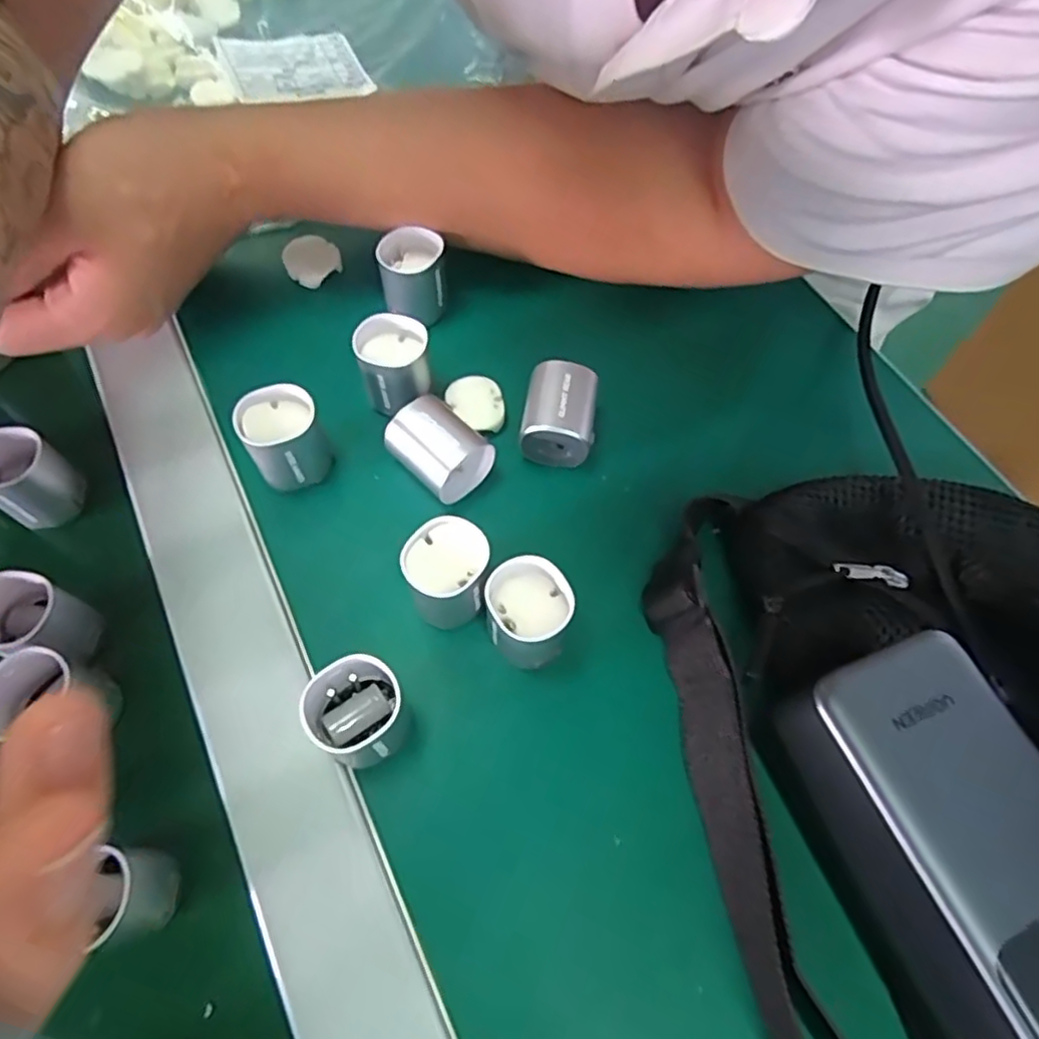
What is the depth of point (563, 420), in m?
0.276
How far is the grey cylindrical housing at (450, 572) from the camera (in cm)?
25.0
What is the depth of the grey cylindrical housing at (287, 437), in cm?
27.6
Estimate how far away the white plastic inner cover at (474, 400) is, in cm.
30.0
